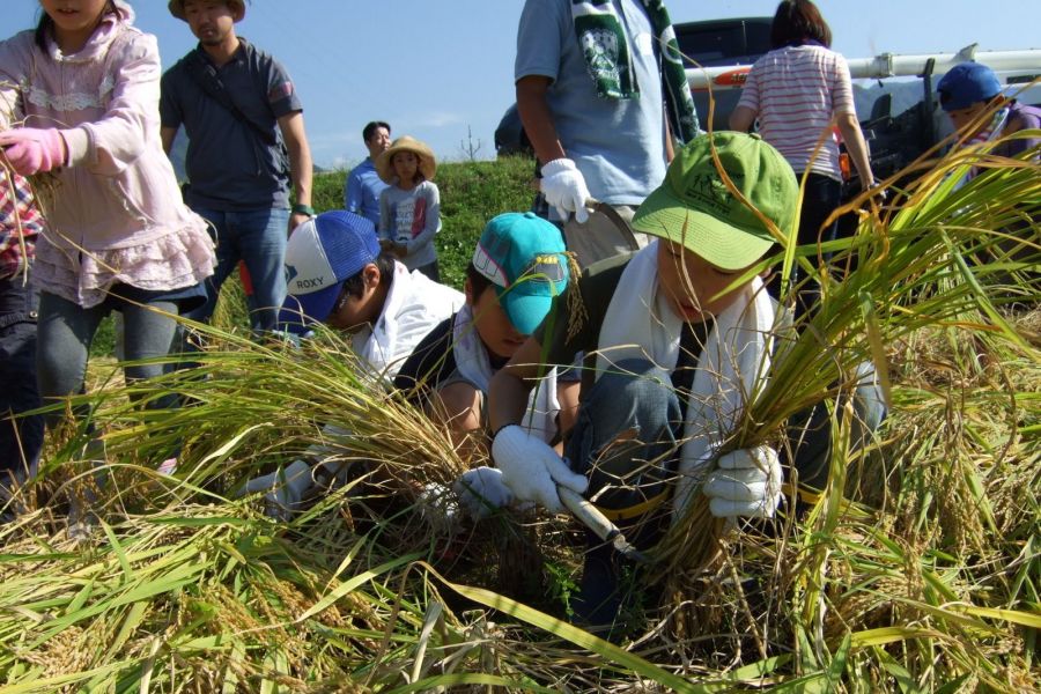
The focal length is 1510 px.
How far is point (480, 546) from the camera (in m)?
2.518
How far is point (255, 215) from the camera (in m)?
4.162
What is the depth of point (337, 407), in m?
2.556
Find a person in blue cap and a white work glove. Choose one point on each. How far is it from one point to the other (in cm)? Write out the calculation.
Person in blue cap: at (357, 310), depth ≈ 305.9 cm
White work glove: at (533, 467), depth ≈ 232.2 cm
Offset across the image ≈ 43.5 cm
Depth offset = 305.9 − 232.2 = 73.7 cm
Total distance = √(offset across the image² + depth offset²) = √(43.5² + 73.7²) = 85.6 cm
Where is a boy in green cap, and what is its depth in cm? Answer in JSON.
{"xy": [659, 361], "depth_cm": 244.6}
